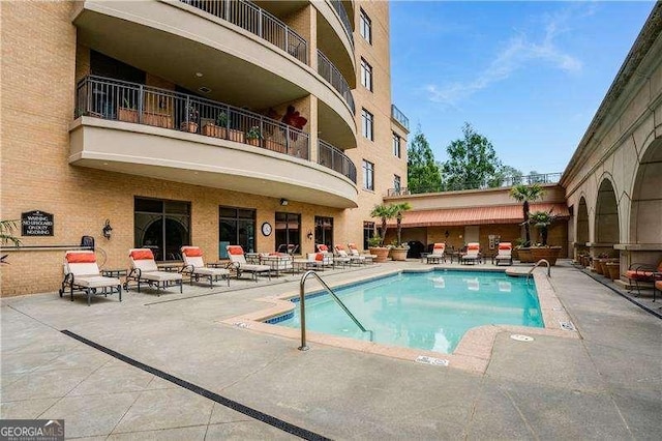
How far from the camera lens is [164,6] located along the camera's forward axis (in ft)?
32.3

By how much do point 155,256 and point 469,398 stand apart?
1182 cm

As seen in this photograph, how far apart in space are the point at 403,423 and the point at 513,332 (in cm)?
346

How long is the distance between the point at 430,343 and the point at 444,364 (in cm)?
291

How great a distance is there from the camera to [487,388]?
3.47m

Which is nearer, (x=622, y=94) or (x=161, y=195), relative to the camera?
(x=622, y=94)

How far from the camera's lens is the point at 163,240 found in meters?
12.7

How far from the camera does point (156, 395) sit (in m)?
3.43

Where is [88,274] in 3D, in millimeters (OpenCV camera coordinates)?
(-6254, 1400, 9172)

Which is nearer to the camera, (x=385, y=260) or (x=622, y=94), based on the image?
(x=622, y=94)

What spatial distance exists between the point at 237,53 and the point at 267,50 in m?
1.32

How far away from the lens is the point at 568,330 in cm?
562

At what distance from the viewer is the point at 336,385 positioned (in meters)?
3.60

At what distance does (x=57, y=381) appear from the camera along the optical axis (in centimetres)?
377

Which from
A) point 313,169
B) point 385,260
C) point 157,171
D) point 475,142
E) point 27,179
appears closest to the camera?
point 27,179

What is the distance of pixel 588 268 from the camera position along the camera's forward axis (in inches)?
629

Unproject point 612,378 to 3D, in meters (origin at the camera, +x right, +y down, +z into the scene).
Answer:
(2.97, 1.66, 3.75)

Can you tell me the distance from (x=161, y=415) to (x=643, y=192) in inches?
461

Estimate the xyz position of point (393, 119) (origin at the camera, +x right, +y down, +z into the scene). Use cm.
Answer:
(539, -869, 3064)

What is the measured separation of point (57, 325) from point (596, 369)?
8009 millimetres

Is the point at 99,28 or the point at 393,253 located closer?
the point at 99,28

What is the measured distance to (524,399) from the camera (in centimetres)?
327

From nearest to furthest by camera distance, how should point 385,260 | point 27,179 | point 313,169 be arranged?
point 27,179 → point 313,169 → point 385,260
